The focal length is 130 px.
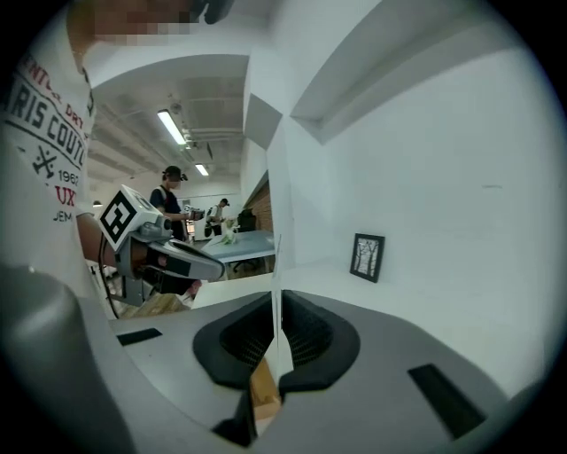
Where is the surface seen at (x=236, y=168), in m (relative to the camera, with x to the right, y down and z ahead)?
(-1.480, -1.871, 4.107)

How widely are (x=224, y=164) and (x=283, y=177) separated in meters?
4.184

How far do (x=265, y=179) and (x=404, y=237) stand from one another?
4.797ft

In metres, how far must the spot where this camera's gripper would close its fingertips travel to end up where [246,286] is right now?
0.395

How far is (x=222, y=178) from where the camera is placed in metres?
4.122

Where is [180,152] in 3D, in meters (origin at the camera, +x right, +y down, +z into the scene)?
(-2.700, -1.937, 2.811)

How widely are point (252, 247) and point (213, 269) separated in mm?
940

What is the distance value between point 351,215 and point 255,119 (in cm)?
73.9

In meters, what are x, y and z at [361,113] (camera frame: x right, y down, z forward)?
(0.284, -0.400, 0.361)

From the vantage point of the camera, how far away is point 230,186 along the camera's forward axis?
4204mm

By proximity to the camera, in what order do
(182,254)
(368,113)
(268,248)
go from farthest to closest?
(268,248) > (368,113) > (182,254)

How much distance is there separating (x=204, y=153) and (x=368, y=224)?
4202 mm

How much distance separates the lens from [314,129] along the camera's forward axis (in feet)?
1.916

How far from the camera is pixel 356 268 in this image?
444 millimetres

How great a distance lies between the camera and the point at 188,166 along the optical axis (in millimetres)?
3695

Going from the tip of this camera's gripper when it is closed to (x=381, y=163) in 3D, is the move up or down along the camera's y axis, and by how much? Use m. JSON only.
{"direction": "up", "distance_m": 0.246}

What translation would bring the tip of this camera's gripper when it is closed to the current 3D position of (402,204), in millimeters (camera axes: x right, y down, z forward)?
(347, -111, 197)

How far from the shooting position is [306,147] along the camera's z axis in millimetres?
576

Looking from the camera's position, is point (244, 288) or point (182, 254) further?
point (244, 288)

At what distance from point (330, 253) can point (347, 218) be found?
8.09 inches

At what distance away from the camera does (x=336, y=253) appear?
1.996 feet

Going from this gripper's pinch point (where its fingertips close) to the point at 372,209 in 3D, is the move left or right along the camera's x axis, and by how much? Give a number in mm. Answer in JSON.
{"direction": "right", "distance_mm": 314}

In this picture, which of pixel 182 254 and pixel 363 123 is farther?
pixel 363 123

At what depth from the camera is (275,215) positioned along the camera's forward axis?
2.850ft

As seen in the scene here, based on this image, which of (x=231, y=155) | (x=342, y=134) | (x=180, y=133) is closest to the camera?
(x=342, y=134)

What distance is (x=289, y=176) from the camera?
22.46 inches
